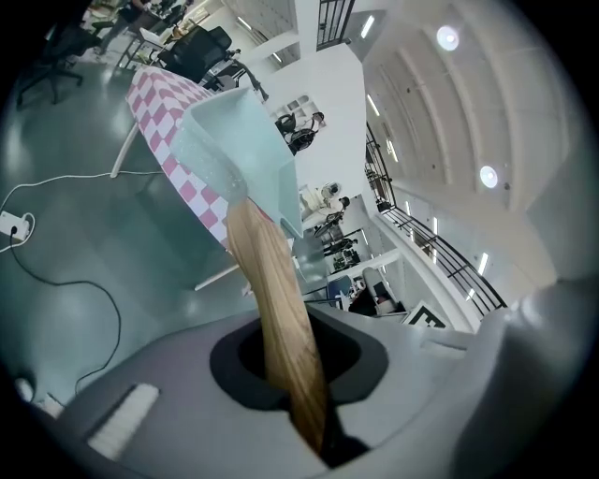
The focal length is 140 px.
the spot at column 407, row 206 depth (from camera) ... 7.5 meters
straight-line distance the spot at column 324, row 113 to the spot at column 181, row 292 ... 4.4 meters
the spot at column 354, row 190 or the spot at column 379, row 178 nearer camera ... The spot at column 354, row 190
depth of the spot at column 281, row 108 ... 2.8 meters
